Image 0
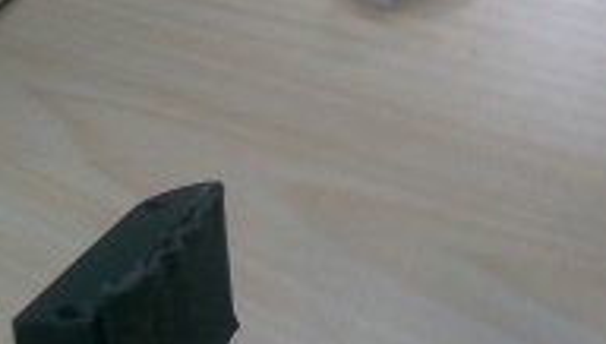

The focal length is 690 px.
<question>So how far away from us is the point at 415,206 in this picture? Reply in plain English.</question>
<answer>Approximately 173 millimeters.</answer>
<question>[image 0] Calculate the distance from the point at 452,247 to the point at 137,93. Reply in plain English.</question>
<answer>Around 104 millimeters, point to point.</answer>
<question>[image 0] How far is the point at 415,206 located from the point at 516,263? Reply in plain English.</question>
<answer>About 29 millimeters, straight-line.</answer>
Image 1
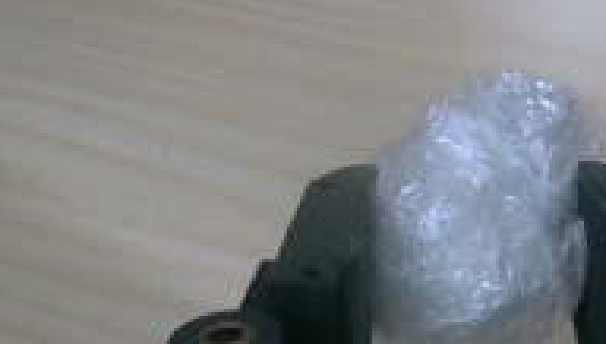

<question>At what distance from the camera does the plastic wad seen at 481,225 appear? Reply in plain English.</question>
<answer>Around 94 millimeters.</answer>
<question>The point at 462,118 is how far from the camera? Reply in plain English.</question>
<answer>The depth is 118 millimeters.</answer>
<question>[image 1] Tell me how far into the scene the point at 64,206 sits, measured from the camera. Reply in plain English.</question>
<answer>Around 187 millimeters.</answer>
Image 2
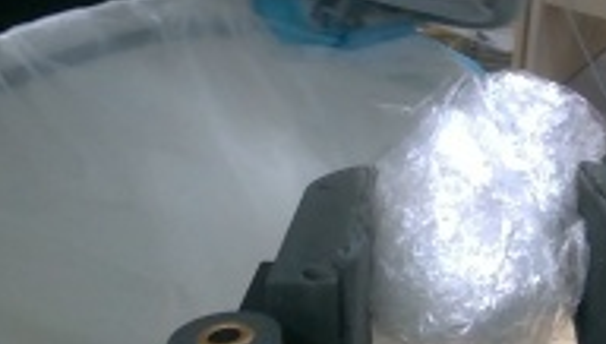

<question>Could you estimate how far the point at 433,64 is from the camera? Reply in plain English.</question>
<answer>228 millimeters from the camera.</answer>
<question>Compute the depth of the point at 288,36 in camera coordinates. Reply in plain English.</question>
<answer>262 millimeters.</answer>
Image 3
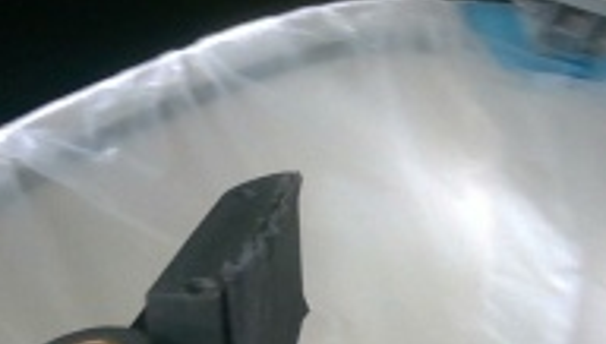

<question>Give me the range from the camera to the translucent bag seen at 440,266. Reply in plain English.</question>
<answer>294 millimeters, roughly.</answer>
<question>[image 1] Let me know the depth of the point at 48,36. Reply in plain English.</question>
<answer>Approximately 229 millimeters.</answer>
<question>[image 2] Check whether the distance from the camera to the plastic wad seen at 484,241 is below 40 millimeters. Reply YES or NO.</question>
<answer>NO</answer>
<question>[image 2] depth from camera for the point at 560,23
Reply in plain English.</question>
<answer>1747 millimeters or so.</answer>
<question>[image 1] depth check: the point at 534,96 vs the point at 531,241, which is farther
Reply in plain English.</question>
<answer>I think the point at 534,96.</answer>
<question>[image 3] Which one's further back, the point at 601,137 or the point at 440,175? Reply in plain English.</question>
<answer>The point at 440,175, it's more distant.</answer>
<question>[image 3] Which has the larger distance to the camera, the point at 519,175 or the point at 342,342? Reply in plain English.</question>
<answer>Farther: the point at 342,342</answer>
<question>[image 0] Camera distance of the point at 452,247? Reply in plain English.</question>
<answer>165 millimeters or so.</answer>
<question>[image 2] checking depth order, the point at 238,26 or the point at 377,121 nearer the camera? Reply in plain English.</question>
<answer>The point at 377,121 sits closer.</answer>
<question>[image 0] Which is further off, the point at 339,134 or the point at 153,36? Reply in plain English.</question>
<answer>I think the point at 153,36.</answer>
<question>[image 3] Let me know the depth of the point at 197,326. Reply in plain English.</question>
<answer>72 millimeters.</answer>
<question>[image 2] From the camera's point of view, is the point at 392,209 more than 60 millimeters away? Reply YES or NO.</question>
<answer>YES</answer>
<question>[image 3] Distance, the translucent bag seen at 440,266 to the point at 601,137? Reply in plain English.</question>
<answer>I'd say 118 millimeters.</answer>
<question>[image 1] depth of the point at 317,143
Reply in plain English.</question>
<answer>184 millimeters, roughly.</answer>
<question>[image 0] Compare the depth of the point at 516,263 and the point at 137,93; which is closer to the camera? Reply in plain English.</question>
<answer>That's the point at 516,263.</answer>
